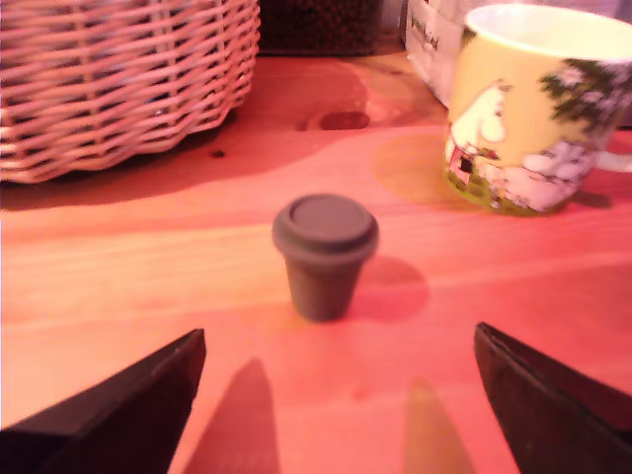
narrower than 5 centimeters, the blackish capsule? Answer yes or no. Yes
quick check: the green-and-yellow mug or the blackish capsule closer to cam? The blackish capsule
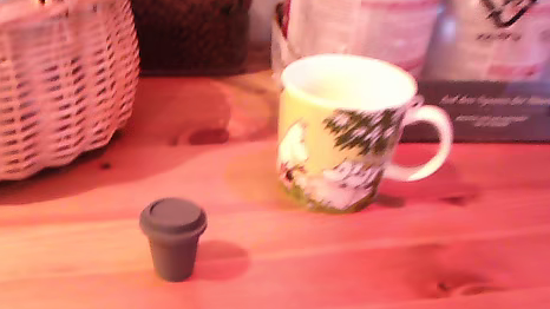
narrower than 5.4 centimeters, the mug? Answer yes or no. No
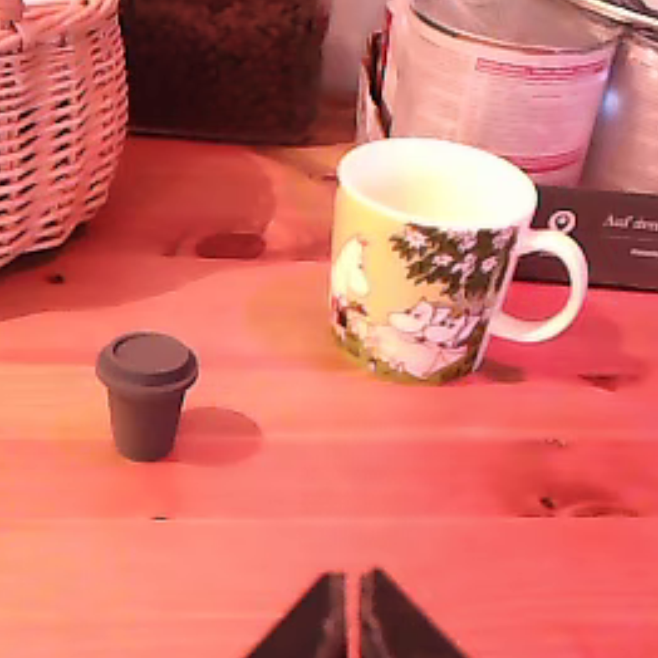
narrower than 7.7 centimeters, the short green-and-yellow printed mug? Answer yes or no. No
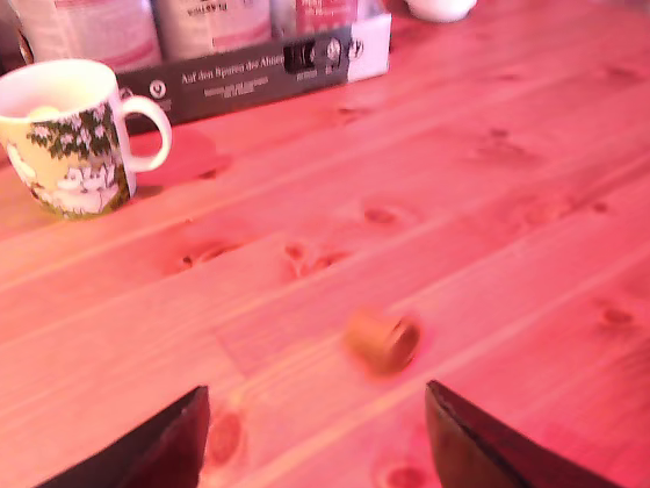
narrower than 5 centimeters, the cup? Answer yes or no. No
